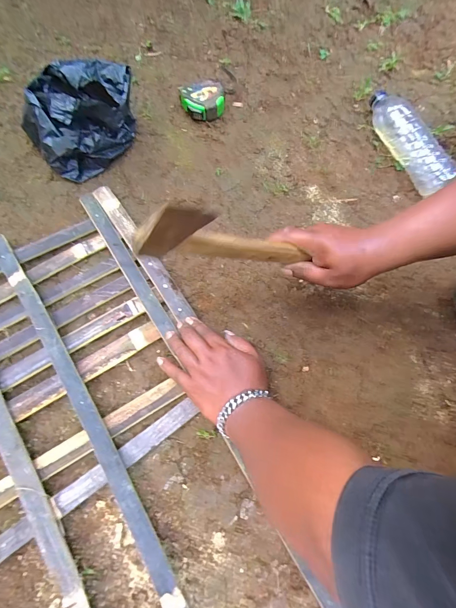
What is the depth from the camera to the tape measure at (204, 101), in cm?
59.8
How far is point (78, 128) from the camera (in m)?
0.474
